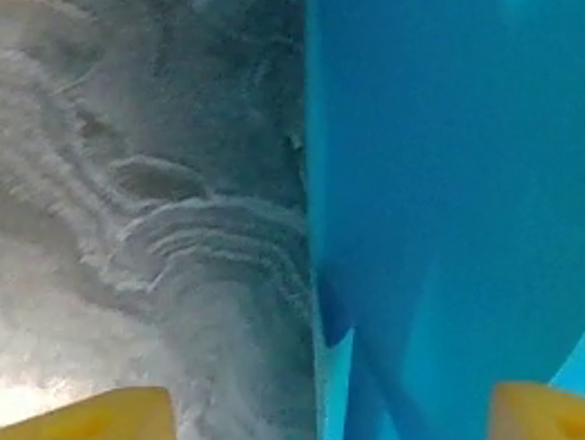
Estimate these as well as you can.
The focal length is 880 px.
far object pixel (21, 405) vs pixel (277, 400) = pixel (277, 400)
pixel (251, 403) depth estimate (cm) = 15
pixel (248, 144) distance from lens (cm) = 13
